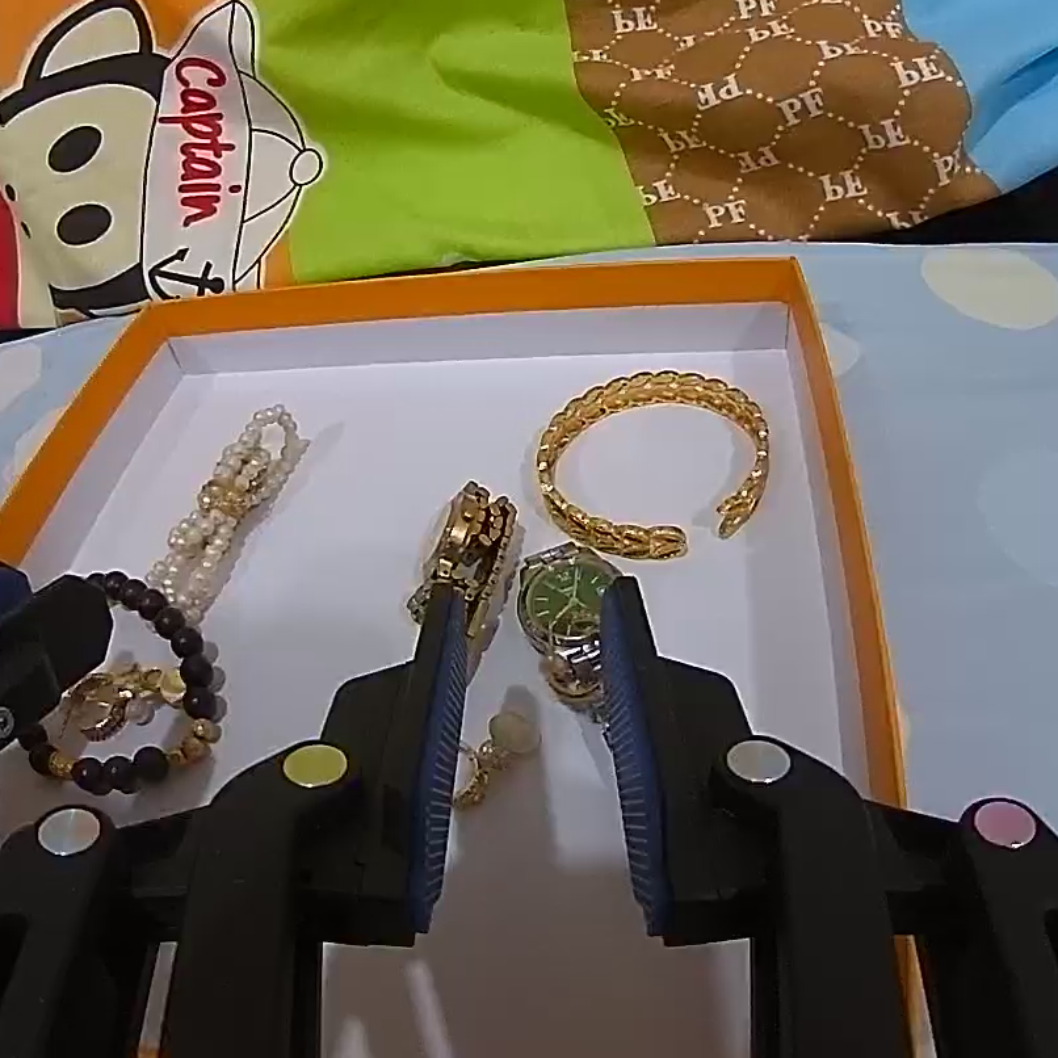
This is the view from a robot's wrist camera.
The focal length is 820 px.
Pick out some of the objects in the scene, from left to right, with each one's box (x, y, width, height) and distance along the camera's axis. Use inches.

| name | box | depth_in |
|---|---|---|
| dark bead bracelet | [17, 571, 205, 224] | 6.0 |
| pearl bracelet | [146, 406, 161, 215] | 8.3 |
| green dial wristwatch | [516, 542, 105, 168] | 6.9 |
| gold bangle bracelet | [536, 371, 233, 190] | 7.2 |

